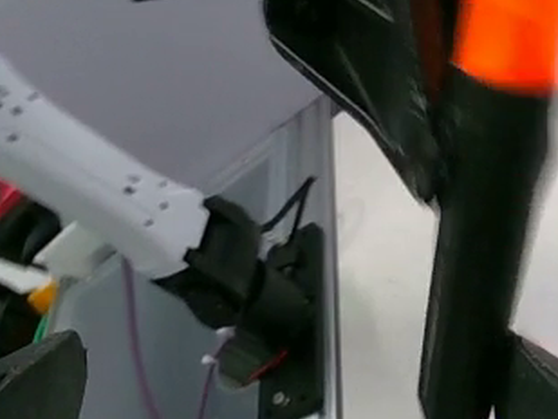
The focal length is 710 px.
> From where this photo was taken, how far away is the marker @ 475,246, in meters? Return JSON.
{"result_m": 0.122}
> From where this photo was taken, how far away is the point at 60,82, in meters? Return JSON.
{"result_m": 0.825}
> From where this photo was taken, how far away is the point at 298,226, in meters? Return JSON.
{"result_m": 0.722}
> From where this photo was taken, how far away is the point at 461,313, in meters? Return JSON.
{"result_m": 0.127}
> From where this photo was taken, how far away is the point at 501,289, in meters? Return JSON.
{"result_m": 0.125}
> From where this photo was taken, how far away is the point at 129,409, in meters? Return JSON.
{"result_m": 0.803}
